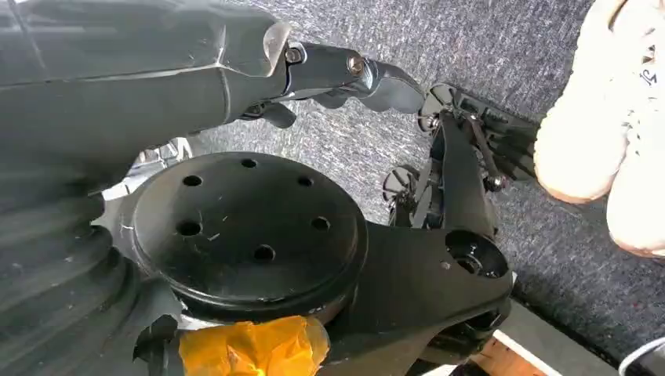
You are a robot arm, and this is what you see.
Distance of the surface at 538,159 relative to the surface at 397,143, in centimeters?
26.9

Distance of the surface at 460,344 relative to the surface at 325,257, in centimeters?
12.2

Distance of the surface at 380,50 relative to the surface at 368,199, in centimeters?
28.9

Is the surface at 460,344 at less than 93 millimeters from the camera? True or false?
False

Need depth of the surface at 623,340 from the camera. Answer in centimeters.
48.8

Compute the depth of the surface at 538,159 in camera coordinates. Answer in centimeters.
37.9

